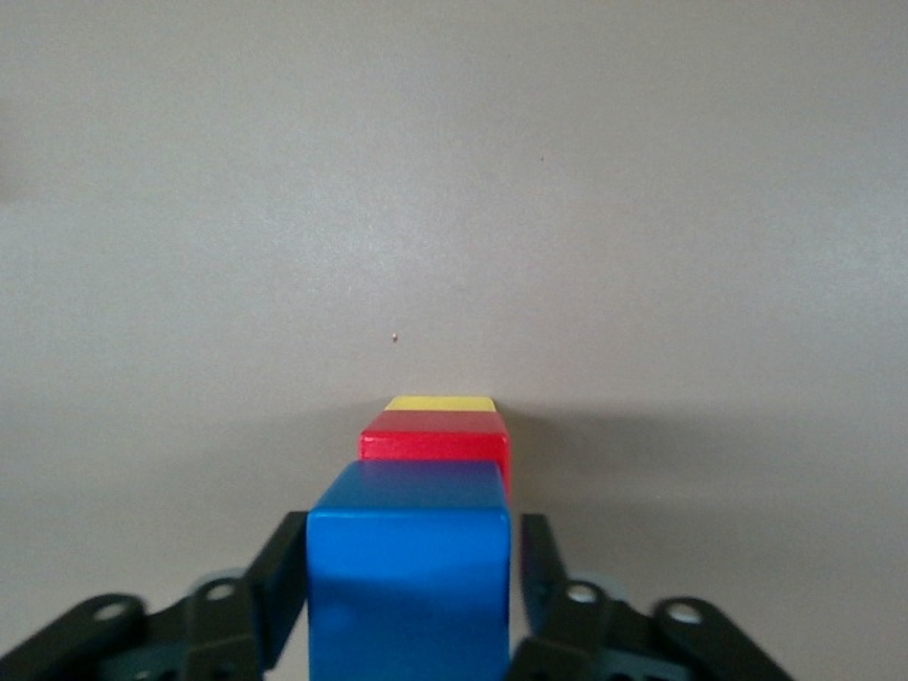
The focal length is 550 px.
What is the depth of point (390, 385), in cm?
27.7
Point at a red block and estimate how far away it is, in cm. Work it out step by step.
Location: (417, 436)
Opposite edges: (372, 423), (508, 453)
Span in the image = sqrt((508 - 372)^2 + (453 - 423)^2) = 139 px
Physical span: about 5.0 cm
Distance from the camera = focal length * physical span / span in the image = 550 * 5.0 / 139 = 19.8 cm
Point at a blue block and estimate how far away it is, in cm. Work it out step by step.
Location: (407, 538)
Opposite edges: (308, 571), (508, 571)
Span in the image = 508 - 308 = 200 px
Physical span: about 4.8 cm
Distance from the camera = focal length * physical span / span in the image = 550 * 4.8 / 200 = 13.2 cm
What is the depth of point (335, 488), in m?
0.15
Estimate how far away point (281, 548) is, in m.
0.13
